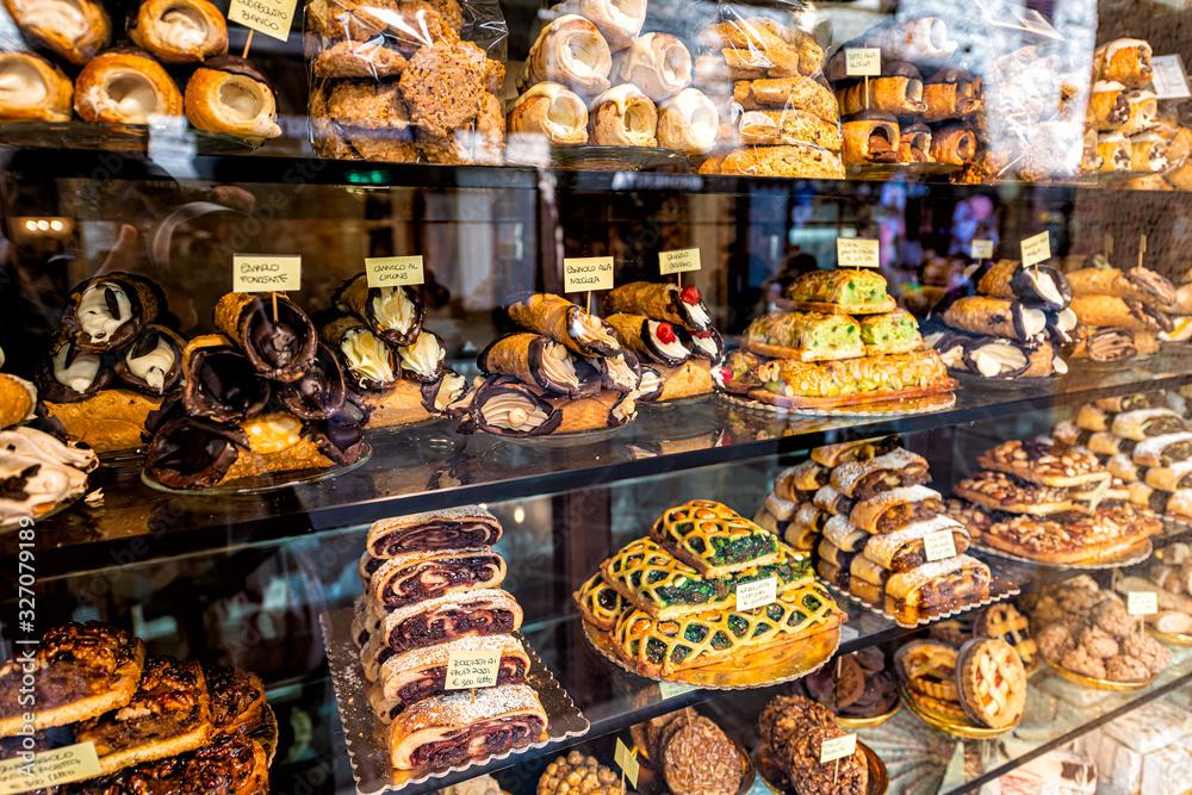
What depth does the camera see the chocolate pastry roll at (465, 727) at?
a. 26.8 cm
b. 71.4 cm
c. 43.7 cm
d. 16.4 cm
b. 71.4 cm
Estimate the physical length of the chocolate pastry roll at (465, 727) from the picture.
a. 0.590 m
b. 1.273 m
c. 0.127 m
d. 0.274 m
c. 0.127 m
